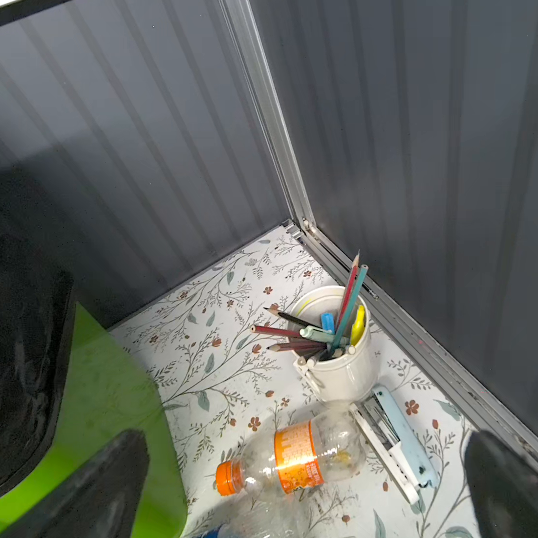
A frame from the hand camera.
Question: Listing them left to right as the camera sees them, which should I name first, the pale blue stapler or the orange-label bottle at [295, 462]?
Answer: the orange-label bottle

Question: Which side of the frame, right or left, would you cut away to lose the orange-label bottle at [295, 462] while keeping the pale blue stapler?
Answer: left

